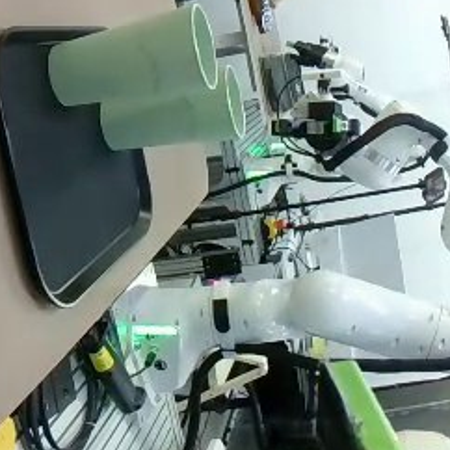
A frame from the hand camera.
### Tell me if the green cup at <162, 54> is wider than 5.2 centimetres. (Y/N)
Y

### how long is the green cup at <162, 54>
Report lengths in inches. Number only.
6.5

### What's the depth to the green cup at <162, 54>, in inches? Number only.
24.5

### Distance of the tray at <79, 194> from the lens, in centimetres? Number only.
70.0

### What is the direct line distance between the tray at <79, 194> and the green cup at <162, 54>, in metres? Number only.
0.178

